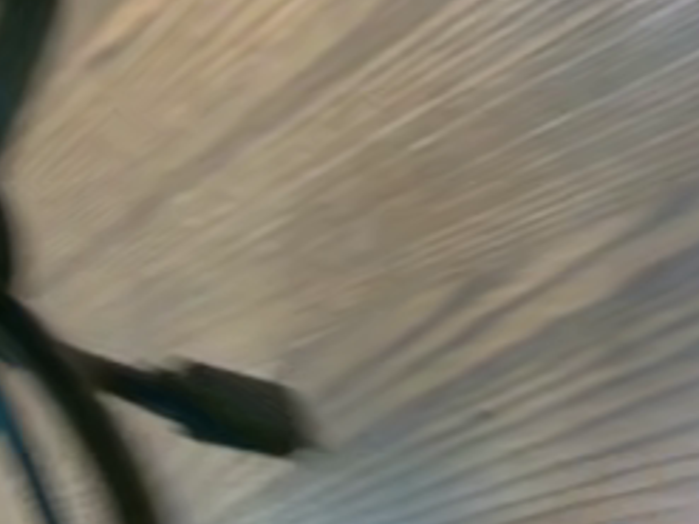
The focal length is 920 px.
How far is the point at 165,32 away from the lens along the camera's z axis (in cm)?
36.7

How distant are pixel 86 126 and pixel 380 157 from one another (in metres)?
0.17

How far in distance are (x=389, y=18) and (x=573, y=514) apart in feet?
0.57

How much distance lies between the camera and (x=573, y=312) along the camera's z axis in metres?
0.30

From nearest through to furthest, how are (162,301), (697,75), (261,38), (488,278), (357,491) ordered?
1. (697,75)
2. (488,278)
3. (261,38)
4. (357,491)
5. (162,301)

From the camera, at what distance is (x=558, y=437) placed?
0.32 metres

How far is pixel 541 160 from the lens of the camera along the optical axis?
0.28m

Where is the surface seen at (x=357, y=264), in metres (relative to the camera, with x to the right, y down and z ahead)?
(0.002, 0.001, 0.344)

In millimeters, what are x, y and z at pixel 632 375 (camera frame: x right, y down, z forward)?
(82, 33, 291)

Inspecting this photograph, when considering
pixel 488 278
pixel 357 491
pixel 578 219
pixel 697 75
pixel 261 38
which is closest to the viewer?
pixel 697 75

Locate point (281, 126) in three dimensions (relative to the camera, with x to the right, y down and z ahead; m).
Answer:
(-0.026, -0.051, 0.343)

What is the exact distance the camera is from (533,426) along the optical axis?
0.32 metres

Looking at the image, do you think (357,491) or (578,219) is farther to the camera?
(357,491)

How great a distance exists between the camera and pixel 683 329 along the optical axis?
276mm

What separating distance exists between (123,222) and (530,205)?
0.693 ft

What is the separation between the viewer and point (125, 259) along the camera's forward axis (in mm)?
438

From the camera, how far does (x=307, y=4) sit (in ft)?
1.04

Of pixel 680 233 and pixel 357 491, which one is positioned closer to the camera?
pixel 680 233

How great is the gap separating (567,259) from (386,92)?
7.9 cm

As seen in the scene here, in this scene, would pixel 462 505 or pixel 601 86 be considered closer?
pixel 601 86

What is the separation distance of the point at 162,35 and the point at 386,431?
182 mm

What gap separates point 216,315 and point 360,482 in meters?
0.09

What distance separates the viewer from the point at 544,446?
32.0 centimetres
